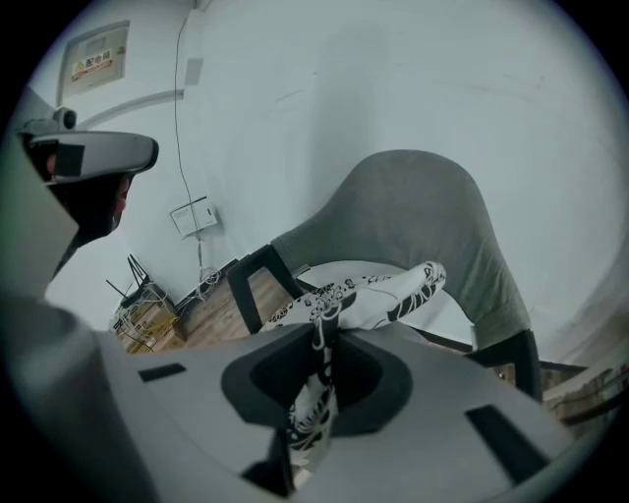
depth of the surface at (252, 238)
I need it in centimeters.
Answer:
Approximately 97.9 centimeters.
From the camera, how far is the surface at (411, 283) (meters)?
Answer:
About 0.095 meters.
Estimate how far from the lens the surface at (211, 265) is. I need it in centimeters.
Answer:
It's about 108.1 centimeters away.
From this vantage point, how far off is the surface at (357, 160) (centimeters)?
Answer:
Depth: 38.2 centimeters.
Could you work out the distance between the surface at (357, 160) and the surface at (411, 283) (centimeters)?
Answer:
Estimated: 40.3 centimeters.
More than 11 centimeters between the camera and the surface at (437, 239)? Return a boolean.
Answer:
true
